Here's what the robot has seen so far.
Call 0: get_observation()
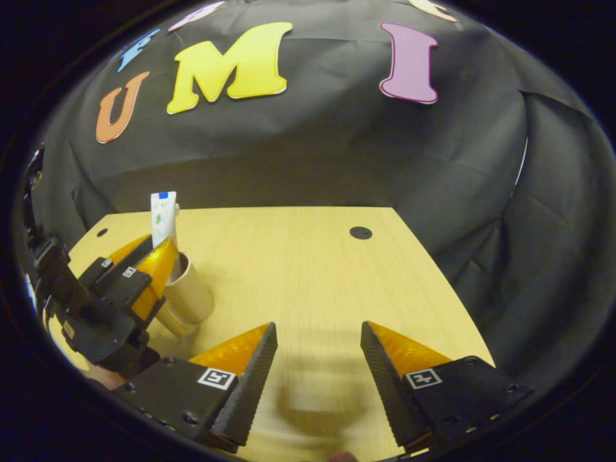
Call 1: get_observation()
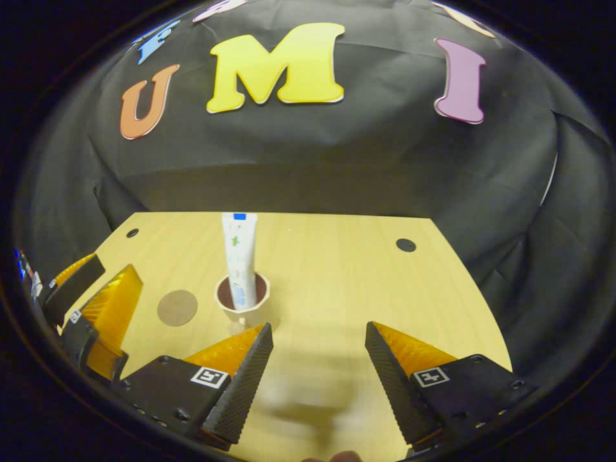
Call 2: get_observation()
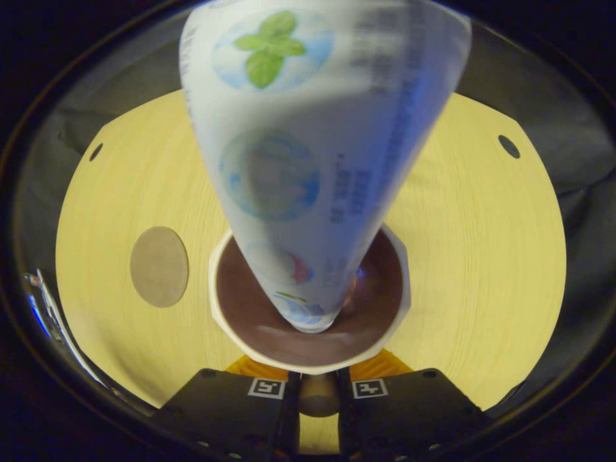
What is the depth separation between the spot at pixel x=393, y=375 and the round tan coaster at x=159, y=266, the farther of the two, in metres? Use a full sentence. Subtracting the depth of the spot at pixel x=393, y=375 from that of the round tan coaster at x=159, y=266 gives 0.114 metres.
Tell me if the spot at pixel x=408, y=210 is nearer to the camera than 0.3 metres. yes
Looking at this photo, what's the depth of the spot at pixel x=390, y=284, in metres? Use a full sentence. In camera coordinates, the spot at pixel x=390, y=284 has a depth of 0.075 metres.
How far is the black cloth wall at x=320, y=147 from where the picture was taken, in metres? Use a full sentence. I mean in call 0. The black cloth wall at x=320, y=147 lies at roughly 0.460 metres from the camera.
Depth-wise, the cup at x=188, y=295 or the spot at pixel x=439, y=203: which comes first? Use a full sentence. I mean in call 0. Out of the cup at x=188, y=295 and the spot at pixel x=439, y=203, closest to the camera is the cup at x=188, y=295.
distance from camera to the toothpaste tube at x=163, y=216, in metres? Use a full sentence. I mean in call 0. In camera coordinates, the toothpaste tube at x=163, y=216 has a depth of 0.216 metres.
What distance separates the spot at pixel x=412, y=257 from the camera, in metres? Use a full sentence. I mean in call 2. The distance from the camera to the spot at pixel x=412, y=257 comes out to 0.166 metres.
